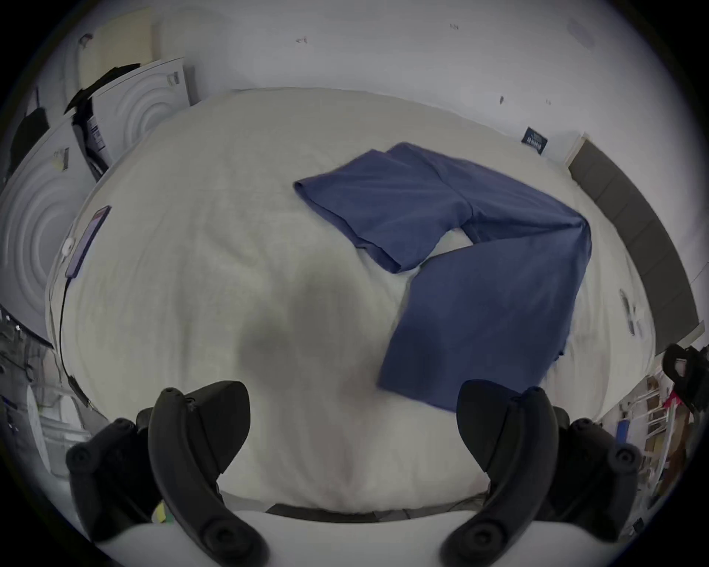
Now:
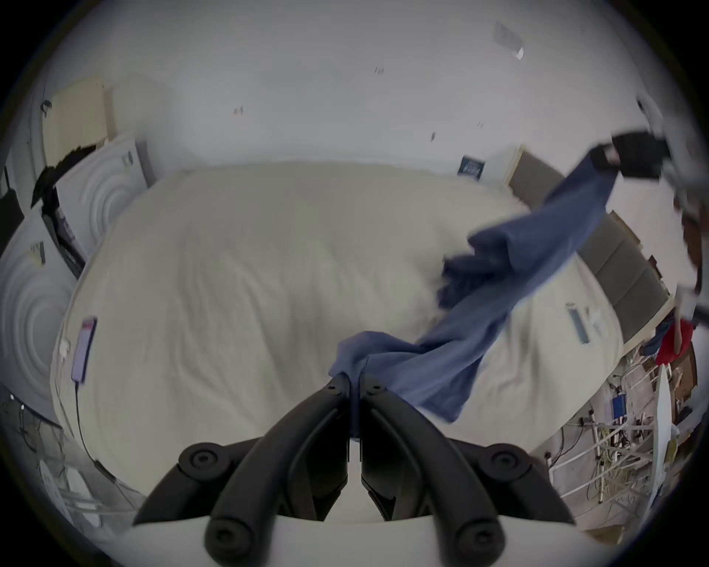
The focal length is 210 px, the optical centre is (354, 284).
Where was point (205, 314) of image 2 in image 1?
[251, 184]
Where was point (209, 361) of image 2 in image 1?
[245, 231]
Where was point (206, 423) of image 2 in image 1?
[216, 315]
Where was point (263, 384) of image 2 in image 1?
[323, 265]
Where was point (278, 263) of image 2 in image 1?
[350, 153]
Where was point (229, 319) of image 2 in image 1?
[284, 190]
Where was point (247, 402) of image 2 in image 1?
[293, 287]
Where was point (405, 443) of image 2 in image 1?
on the gripper
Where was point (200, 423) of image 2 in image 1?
[206, 315]
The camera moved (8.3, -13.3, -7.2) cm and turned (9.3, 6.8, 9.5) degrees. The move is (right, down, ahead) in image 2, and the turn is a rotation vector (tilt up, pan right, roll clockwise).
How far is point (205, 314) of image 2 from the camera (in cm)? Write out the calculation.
Same point in image 1: (251, 184)
Lens distortion: too large to triangulate
Estimated depth ≈ 33.5 cm
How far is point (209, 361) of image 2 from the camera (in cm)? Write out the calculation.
Same point in image 1: (245, 231)
Lens distortion: too large to triangulate
Estimated depth ≈ 28.3 cm
